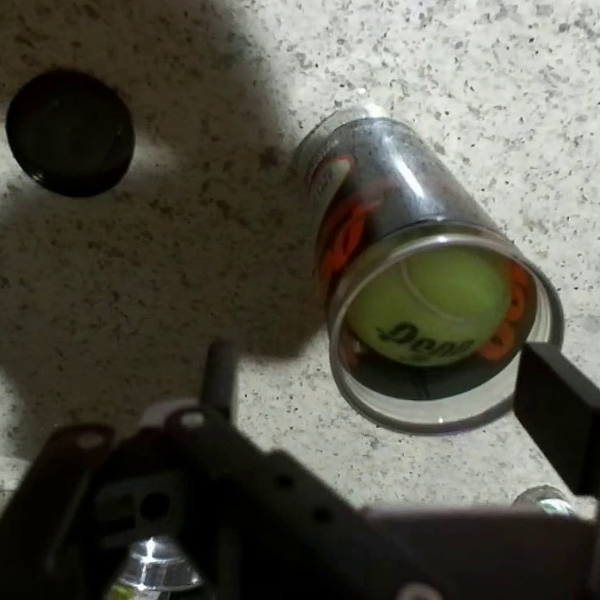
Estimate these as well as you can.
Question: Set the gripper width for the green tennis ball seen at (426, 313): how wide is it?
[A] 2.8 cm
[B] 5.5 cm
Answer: [B] 5.5 cm

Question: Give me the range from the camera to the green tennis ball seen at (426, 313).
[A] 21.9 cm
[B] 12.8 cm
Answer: [A] 21.9 cm

